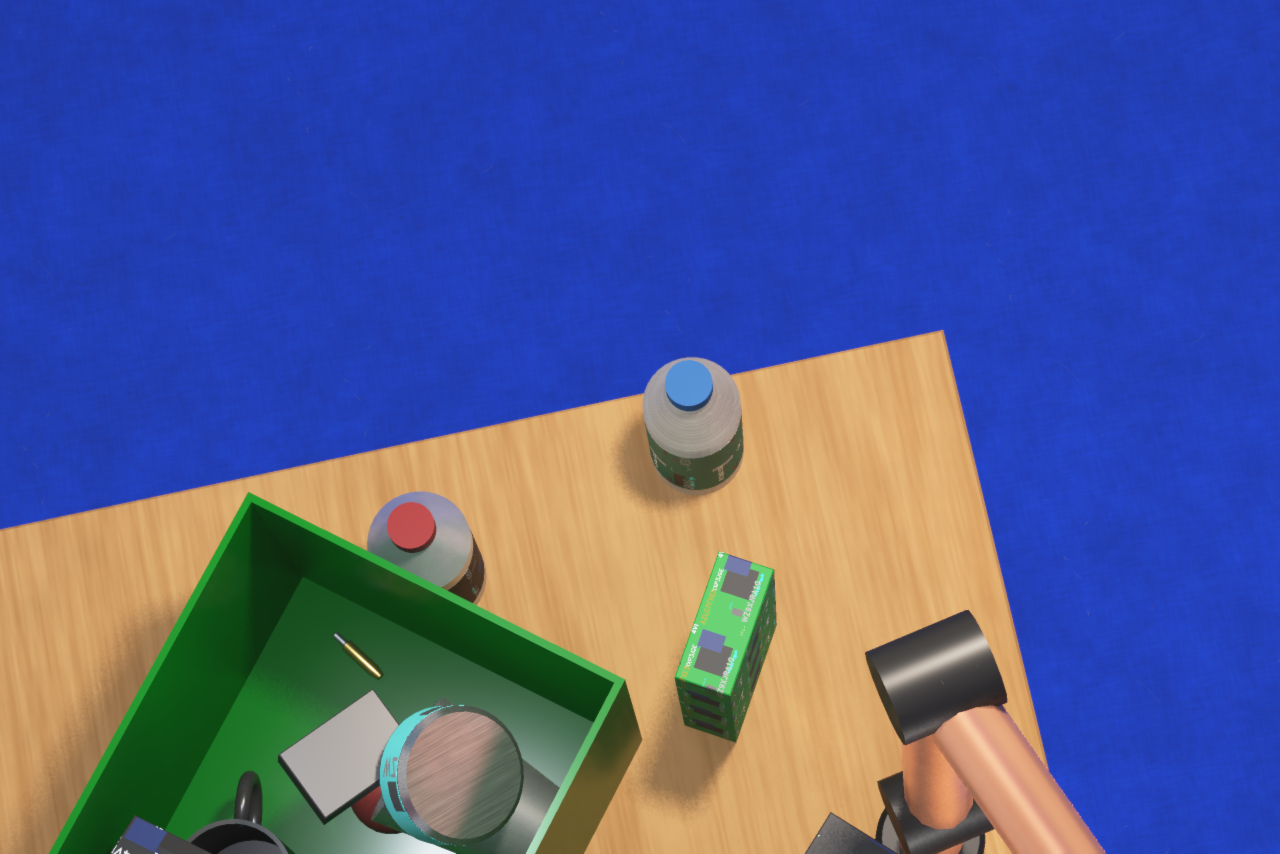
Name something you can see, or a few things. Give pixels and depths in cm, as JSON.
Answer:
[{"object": "mug", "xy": [242, 825], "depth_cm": 215.1}, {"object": "can", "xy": [451, 775], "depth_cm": 204.1}]

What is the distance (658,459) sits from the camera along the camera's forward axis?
7.298 feet

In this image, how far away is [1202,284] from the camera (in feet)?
10.305

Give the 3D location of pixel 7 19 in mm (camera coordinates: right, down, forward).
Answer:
(-614, -395, 3267)

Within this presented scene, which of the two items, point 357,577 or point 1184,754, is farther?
point 1184,754

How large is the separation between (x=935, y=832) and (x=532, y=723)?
13.50 inches

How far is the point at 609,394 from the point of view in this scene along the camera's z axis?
10.307 ft

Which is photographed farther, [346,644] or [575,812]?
[346,644]

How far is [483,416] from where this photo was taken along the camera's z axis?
314.2 centimetres

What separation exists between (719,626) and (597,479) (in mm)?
239

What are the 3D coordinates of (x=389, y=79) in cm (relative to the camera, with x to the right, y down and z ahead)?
(-24.1, -33.4, 323.2)

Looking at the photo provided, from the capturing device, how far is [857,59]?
321.4 centimetres

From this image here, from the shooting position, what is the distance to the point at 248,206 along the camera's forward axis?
3.206m

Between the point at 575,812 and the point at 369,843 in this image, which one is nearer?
the point at 575,812

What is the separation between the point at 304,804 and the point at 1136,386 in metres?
1.156

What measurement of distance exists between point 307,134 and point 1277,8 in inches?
36.74

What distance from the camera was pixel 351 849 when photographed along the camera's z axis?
7.289ft

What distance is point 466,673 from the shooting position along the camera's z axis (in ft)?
7.376
